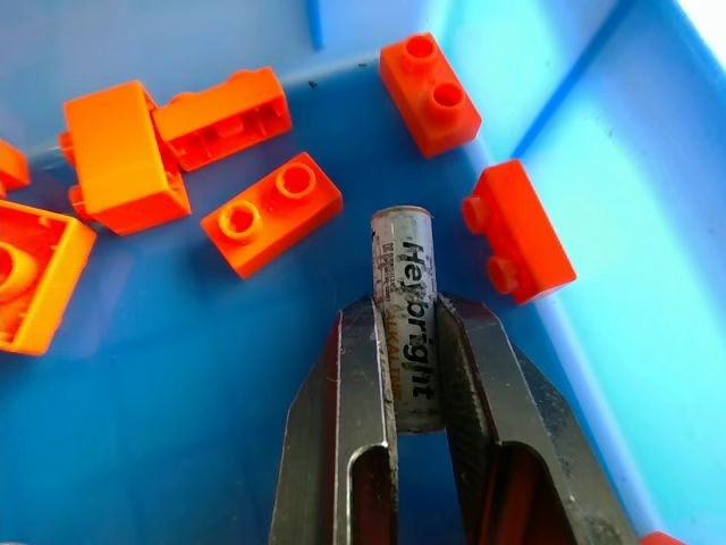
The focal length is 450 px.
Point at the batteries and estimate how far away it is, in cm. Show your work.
Pixel: (406, 308)
Edge pixels: (401, 206), (412, 432)
Size in pixels = √((412 - 401)² + (432 - 206)²) = 226 px
Real size ≈ 4.8 cm
Depth = focal length · real size / size in pixels = 450 · 4.8 / 226 = 9.6 cm
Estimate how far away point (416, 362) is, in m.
0.086
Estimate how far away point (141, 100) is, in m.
0.110
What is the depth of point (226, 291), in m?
0.111
